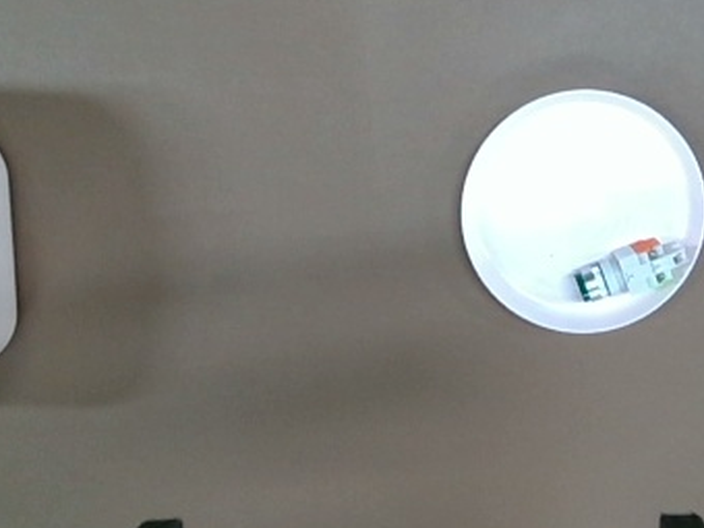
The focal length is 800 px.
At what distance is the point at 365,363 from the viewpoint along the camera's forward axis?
659 mm

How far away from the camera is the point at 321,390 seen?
671mm

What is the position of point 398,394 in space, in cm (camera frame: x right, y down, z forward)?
(3.9, 10.6, 65.8)

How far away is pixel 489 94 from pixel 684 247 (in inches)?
7.45

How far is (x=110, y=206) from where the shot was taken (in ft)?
2.222

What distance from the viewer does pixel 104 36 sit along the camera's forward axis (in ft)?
2.142

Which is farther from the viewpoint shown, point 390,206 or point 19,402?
point 19,402

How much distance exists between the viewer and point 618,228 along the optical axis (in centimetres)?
59.6

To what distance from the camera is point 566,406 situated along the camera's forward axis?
633mm

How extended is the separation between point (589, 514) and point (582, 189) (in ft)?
0.885

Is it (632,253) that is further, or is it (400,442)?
(400,442)

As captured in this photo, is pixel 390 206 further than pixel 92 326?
No

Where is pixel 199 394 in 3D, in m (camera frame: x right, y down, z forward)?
(-0.123, 0.107, 0.692)

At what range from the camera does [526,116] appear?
0.591 meters

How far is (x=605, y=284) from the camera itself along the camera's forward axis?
1.925ft

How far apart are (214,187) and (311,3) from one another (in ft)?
0.536

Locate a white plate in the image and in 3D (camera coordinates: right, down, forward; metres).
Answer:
(555,183), at (0.156, -0.062, 0.598)

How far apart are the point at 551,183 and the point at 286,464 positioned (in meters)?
0.320
